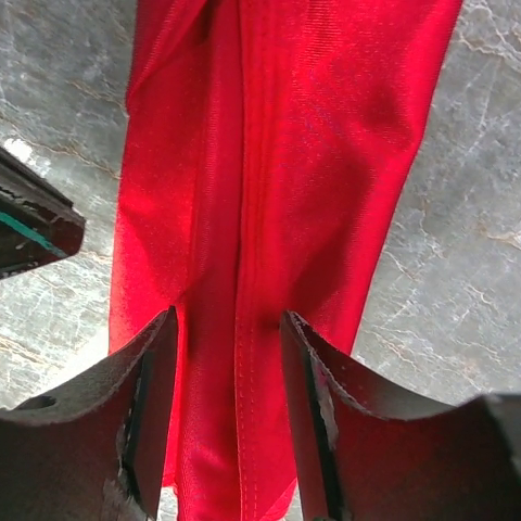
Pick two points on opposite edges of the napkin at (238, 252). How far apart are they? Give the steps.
Actual size: about 9.2 cm
Opposite edges: (114, 242), (375, 265)
Size in pixels = sqrt((375 - 114)^2 + (265 - 242)^2) = 262 px
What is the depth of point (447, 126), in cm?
13.5
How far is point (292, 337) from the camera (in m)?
0.12
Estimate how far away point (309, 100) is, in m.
0.13
